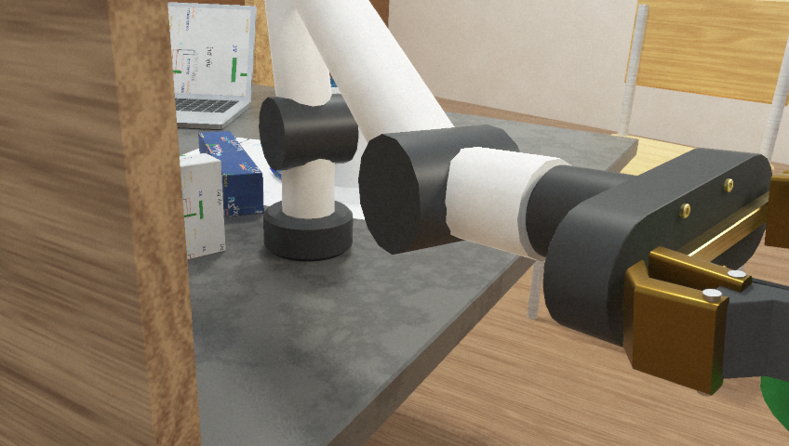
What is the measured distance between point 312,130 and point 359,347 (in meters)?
0.190

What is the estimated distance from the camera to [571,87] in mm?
4351

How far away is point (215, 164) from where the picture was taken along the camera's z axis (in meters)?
0.544

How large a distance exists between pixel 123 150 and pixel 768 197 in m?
0.240

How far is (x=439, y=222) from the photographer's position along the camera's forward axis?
0.311 m

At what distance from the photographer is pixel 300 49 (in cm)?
52.7

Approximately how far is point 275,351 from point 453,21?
15.731ft

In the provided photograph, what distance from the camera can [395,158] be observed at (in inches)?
12.31

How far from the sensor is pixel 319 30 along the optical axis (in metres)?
0.420

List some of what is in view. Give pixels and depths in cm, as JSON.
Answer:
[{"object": "box", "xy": [234, 174], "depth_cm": 64.4}]

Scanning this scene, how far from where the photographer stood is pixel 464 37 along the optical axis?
4.869 m

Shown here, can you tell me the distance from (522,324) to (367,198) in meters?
1.468

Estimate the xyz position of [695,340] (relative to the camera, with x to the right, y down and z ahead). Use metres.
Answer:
(0.081, 0.032, 0.175)

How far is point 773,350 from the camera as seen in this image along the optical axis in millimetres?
176

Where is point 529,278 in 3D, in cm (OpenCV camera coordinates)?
(42.3, 17.3, 201.9)

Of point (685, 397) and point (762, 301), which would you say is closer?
point (762, 301)

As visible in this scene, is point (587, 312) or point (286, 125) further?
point (286, 125)

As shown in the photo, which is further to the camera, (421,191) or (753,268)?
(753,268)
